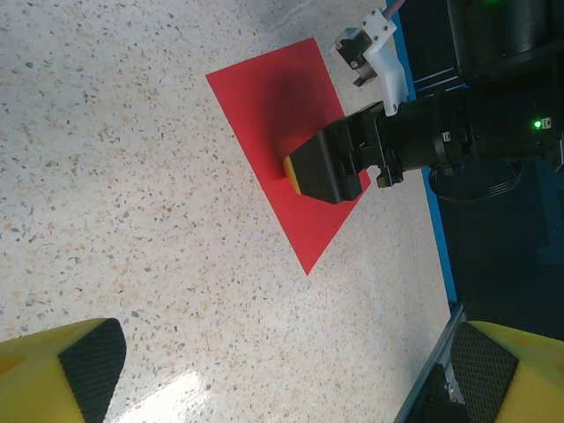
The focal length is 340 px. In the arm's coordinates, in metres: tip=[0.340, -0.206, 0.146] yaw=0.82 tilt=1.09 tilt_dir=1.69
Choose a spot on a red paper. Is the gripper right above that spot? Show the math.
Red paper: pixel (277, 97)
Spot straight below the gripper: (85, 319)
Gap right in the picture ≈ 0.141 m
Gap up in the picture ≈ 0.202 m
Picture right, in the arm's axes = (cos(yaw), sin(yaw)) = (cos(0.82), sin(0.82)) = (0.682, 0.731)
Picture up, in the arm's axes = (-sin(yaw), cos(yaw)) = (-0.731, 0.682)
Move = gap right × picture right + gap up × picture up = 0.141 × (0.682, 0.731) + 0.202 × (-0.731, 0.682) = (-0.052, 0.241) m
New position = tip + move = (0.340, -0.206) + (-0.052, 0.241) = (0.288, 0.035) m
Length of the move = √((-0.052)² + 0.241²) = 0.247 m
Lined up (within 0.02 m)? 0.247 ≥ 0.02, so no
